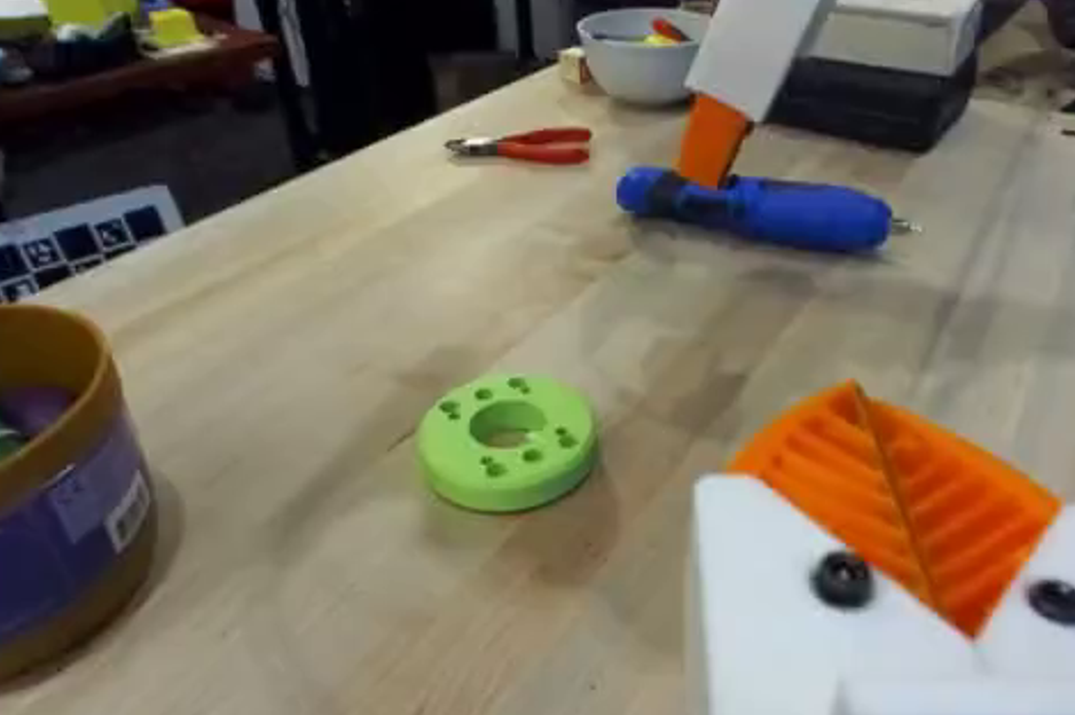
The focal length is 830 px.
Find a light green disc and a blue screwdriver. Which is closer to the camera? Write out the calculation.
Light green disc: at (507, 429), depth ≈ 43.8 cm
Blue screwdriver: at (803, 216), depth ≈ 59.7 cm
Comparison: 43.8 < 59.7
Closer to the camera: light green disc
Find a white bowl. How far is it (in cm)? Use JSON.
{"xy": [640, 72], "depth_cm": 82.7}
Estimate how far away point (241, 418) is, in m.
0.455
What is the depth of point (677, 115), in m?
0.862
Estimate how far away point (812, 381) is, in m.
0.486
